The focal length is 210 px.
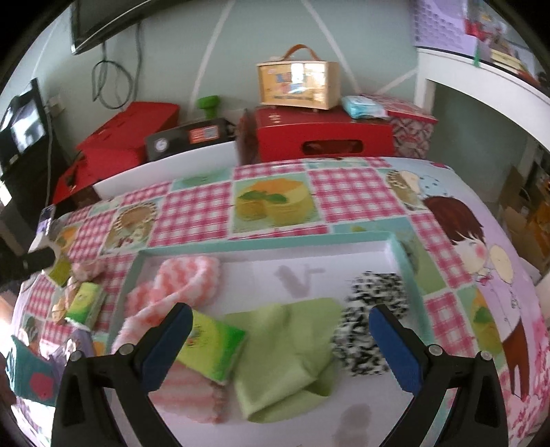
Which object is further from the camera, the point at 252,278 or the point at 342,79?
the point at 342,79

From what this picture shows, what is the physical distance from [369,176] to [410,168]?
10.8 cm

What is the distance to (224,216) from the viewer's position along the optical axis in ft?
0.92

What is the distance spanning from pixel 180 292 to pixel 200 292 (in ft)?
0.06

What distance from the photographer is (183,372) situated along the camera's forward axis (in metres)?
0.13

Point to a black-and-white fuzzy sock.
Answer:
[356,331]

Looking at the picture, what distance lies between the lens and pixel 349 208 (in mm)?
269

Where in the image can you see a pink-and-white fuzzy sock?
(172, 292)

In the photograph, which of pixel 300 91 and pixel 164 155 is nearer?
pixel 164 155

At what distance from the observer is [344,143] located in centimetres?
42.5

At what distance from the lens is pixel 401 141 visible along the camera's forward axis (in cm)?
48.1

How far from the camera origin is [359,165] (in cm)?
33.9

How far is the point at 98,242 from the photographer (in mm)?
277

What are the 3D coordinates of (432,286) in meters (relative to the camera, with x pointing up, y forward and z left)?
(-0.048, 0.183, -0.167)

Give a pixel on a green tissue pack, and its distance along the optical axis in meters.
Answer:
(210,347), 0.137 meters

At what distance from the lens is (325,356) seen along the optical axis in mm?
143

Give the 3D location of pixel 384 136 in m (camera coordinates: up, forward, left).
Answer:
(0.255, 0.417, -0.253)

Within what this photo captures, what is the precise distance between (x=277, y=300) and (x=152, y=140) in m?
0.41

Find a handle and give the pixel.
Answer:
(302, 46)

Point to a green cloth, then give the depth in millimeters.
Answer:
(289,358), 144 millimeters

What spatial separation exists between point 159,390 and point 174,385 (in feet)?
0.05

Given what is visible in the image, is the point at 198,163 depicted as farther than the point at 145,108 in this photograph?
No
